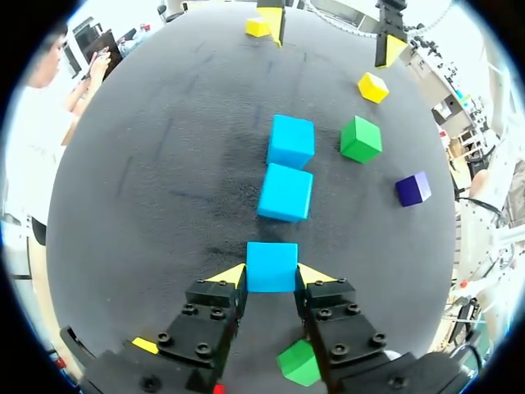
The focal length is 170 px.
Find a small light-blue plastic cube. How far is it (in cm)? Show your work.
Position in the image: (287, 186)
Edges: (262, 188), (309, 199)
Size in pixels = √((309 − 262)² + (199 − 188)²) = 48 px
True size ≈ 3.0 cm
Distance from the camera = focal length × true size / size in pixels = 170 × 3.0 / 48 = 10.6 cm
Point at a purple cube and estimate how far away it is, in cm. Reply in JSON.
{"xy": [413, 188], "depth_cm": 13.6}
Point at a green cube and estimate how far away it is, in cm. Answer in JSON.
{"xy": [362, 145], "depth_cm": 13.1}
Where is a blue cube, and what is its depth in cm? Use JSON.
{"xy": [292, 139], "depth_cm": 11.5}
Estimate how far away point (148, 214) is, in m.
0.117
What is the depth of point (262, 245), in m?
0.102
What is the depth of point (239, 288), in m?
0.082
